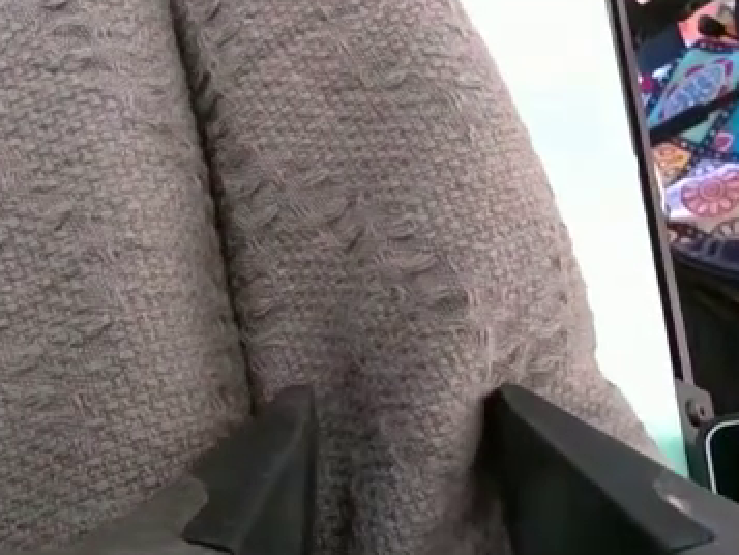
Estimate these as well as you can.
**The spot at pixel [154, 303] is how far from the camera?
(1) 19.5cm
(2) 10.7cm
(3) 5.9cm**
2

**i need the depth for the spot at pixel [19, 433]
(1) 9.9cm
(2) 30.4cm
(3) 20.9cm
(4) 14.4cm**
1

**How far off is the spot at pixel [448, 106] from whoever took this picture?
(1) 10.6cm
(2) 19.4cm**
1

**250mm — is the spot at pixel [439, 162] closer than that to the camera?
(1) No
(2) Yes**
2

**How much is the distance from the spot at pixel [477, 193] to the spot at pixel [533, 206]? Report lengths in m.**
0.011m

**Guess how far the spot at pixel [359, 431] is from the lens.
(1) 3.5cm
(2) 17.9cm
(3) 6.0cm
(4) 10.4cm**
4

